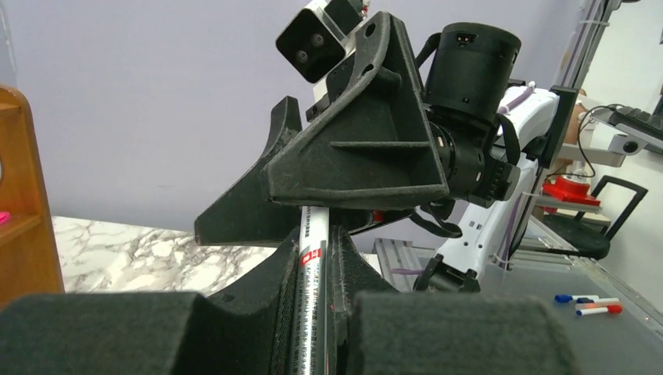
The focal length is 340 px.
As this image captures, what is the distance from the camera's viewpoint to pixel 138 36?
606mm

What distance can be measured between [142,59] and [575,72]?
2.631ft

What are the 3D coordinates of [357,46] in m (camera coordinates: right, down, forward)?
(0.012, -0.077, 0.178)

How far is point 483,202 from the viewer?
0.966ft

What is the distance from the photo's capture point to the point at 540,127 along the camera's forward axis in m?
0.43

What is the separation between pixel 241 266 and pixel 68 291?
0.26 meters

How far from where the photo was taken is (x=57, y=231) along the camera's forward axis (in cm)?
64.5

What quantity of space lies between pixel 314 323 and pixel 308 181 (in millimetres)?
49

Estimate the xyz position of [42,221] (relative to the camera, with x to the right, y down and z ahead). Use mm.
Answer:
(-359, 36, 412)

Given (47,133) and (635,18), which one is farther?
(635,18)

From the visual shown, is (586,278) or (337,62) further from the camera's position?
(586,278)

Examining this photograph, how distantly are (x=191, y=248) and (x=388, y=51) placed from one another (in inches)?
24.01

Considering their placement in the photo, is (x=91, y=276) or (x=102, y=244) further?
(x=102, y=244)

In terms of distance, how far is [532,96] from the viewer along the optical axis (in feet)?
1.38

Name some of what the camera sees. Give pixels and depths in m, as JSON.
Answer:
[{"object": "silvery-grey pen", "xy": [310, 290], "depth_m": 0.101}]

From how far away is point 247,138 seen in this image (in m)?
0.69

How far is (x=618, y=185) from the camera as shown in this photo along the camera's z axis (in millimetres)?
1577

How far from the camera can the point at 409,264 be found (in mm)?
721
